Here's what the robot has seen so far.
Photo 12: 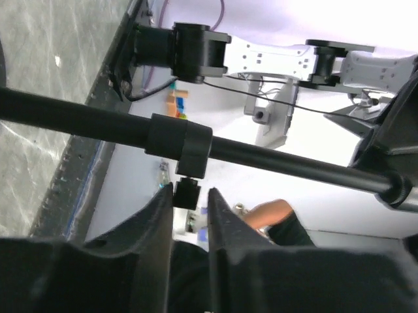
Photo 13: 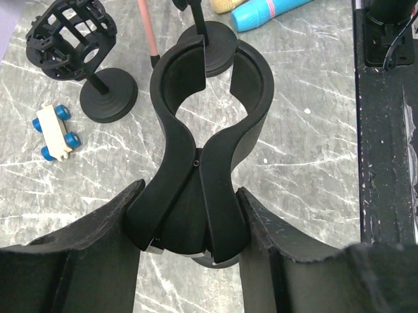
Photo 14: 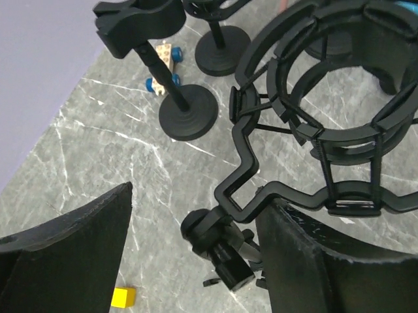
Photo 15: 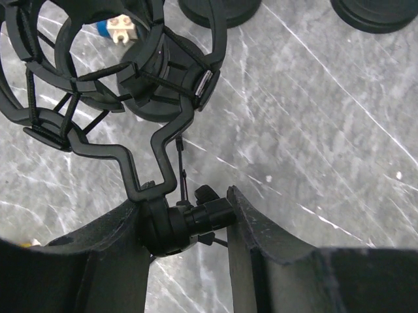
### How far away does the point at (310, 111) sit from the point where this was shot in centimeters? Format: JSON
{"result_cm": 32.8}

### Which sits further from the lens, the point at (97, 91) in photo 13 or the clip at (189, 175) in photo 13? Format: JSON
{"result": "point at (97, 91) in photo 13"}

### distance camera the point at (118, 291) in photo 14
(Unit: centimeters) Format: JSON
{"result_cm": 41.1}

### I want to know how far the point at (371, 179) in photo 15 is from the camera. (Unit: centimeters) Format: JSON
{"result_cm": 30.9}

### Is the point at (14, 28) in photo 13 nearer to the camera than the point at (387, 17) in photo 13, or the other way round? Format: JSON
{"result": "point at (387, 17) in photo 13"}

